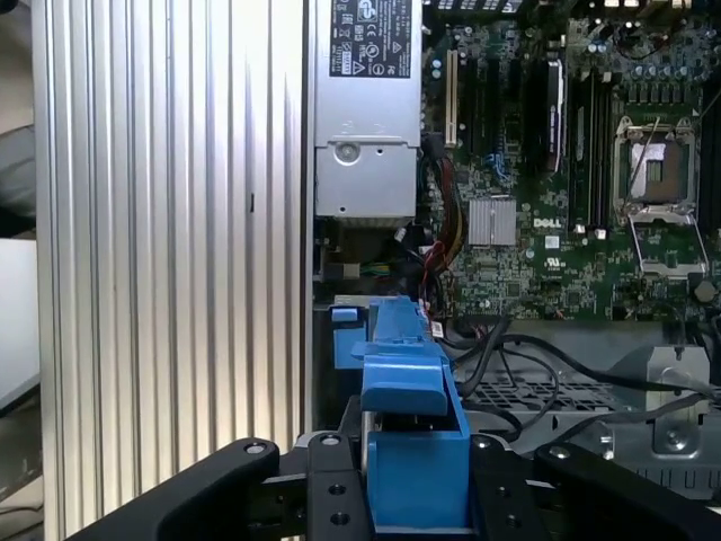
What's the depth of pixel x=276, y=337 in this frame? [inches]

17.7 inches

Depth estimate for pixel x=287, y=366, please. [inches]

17.7 inches

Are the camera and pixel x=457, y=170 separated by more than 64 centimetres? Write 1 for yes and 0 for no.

0

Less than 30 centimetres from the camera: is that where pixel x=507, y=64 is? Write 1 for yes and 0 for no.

0

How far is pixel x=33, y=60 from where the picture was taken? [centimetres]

44.3 centimetres

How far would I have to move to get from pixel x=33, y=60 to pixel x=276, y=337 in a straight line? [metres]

0.370 metres

